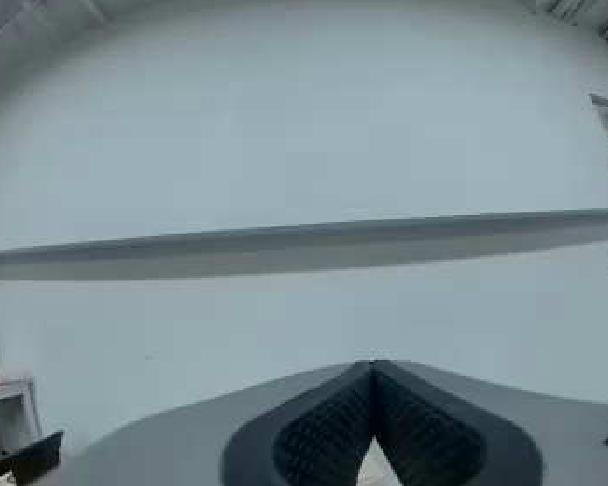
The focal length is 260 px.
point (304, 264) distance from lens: 108.9 cm.
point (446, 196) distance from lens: 88.3 cm.
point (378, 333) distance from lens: 99.7 cm.
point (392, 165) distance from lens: 93.4 cm.
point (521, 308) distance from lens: 91.2 cm.
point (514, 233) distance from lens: 97.8 cm.
